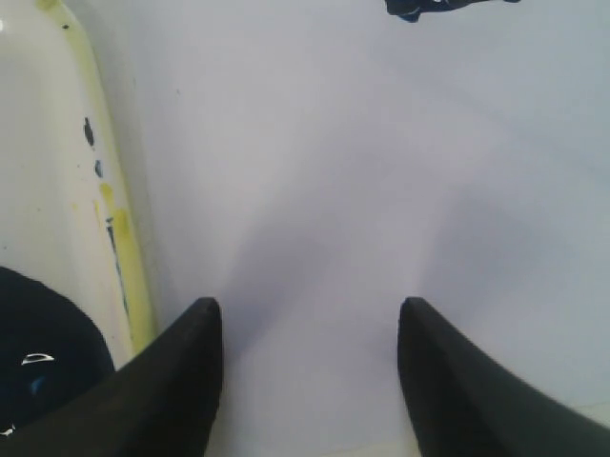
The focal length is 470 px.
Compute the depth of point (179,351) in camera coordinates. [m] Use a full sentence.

In camera coordinates, point (179,351) has a depth of 0.089m.

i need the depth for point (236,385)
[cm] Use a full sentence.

Looking through the camera, point (236,385) is about 12.9cm away.

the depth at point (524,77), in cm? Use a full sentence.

Looking through the camera, point (524,77) is about 14.4cm away.

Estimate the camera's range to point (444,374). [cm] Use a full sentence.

From the viewpoint of this photo, point (444,374) is 8.6cm away.

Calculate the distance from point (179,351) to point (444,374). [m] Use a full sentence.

distance from point (179,351) to point (444,374) is roughly 0.049m

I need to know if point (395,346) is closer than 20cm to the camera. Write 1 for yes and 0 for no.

1

